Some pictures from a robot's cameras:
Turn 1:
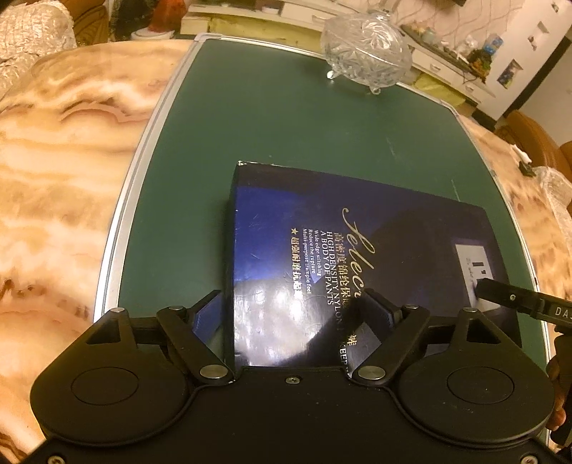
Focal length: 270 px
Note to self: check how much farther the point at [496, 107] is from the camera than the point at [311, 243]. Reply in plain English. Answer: Something like 176.0 cm.
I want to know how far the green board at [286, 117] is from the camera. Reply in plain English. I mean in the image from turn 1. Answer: Depth: 29.2 cm.
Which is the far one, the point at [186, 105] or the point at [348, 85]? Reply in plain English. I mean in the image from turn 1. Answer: The point at [348, 85].
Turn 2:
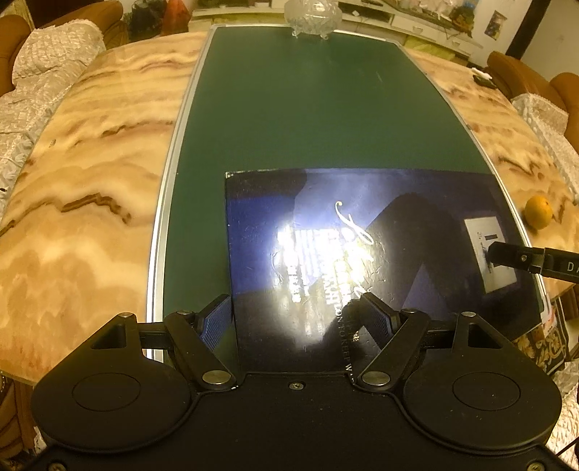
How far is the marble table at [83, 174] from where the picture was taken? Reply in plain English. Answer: The depth is 31.9 cm.
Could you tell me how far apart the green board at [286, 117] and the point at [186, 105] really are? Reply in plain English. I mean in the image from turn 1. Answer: roughly 11.6 cm
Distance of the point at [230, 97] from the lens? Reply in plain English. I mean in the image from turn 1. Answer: Close to 28.5 cm.
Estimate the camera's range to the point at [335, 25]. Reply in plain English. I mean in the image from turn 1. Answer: Estimated at 30.6 cm.
